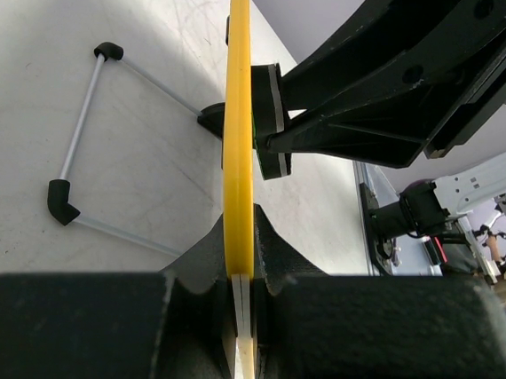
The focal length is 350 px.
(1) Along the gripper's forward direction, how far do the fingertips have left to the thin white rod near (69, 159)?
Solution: 6.3 centimeters
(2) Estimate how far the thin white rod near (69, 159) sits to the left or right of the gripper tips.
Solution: left by 11.1 centimeters
